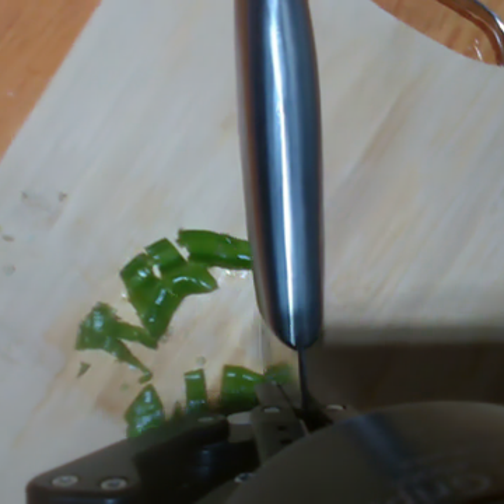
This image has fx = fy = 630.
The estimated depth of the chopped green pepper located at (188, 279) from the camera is 268 millimeters.
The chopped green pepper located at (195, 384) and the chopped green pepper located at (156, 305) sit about 37 millimeters from each other.
